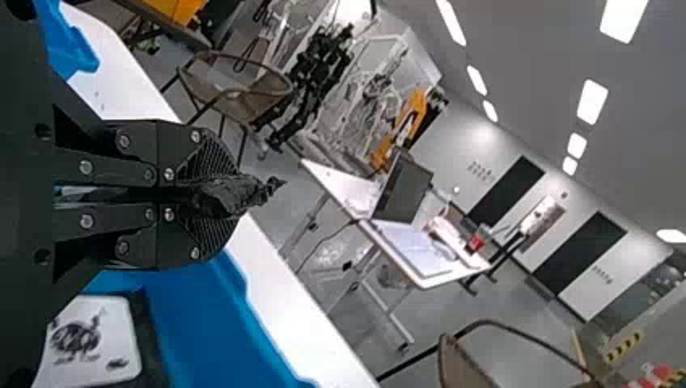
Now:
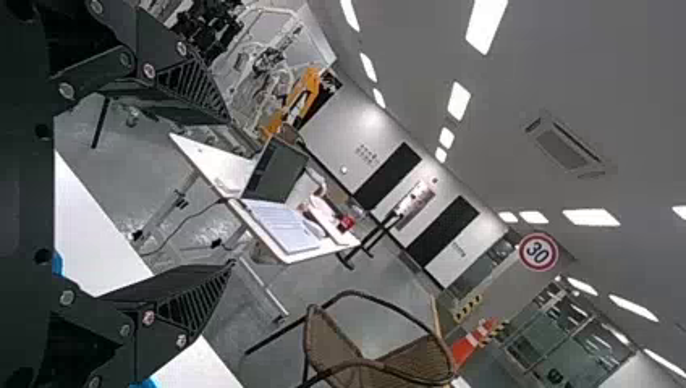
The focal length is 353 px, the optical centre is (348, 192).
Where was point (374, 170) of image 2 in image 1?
[489, 188]
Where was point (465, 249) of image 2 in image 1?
[611, 275]
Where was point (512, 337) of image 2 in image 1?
out of view
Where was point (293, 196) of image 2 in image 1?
[419, 216]
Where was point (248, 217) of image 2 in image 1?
[379, 239]
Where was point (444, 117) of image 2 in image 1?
[573, 122]
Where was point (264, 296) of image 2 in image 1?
[388, 322]
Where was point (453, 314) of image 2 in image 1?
[603, 354]
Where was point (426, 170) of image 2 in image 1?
[552, 184]
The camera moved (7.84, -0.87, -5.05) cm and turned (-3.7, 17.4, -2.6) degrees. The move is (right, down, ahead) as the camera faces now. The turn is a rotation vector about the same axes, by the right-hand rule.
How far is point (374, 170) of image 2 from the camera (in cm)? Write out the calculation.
Same point in image 1: (489, 188)
Lens distortion: small
Without the rotation = (489, 188) rotated by (3.7, -17.4, 2.6) degrees = (376, 170)
Parallax in x = 376 - 374 = 2 px, too small to triangulate
Estimated depth ≈ 935.5 cm
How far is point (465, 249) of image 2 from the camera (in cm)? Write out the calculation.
Same point in image 1: (611, 275)
Lens distortion: small
Without the rotation = (611, 275) rotated by (3.7, -17.4, 2.6) degrees = (467, 248)
Parallax in x = 467 - 465 = 2 px, too small to triangulate
Estimated depth ≈ 961.7 cm
